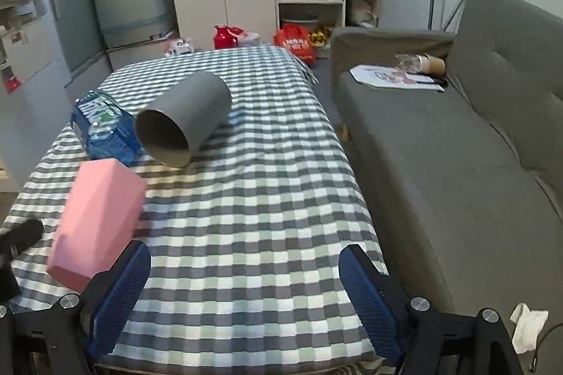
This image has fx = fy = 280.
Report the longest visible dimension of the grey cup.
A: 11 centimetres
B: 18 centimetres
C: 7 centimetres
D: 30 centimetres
A: 11 centimetres
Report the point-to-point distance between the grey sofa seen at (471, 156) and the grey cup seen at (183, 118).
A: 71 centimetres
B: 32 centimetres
A: 71 centimetres
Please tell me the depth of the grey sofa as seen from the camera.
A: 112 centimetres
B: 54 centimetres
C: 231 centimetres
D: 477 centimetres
B: 54 centimetres
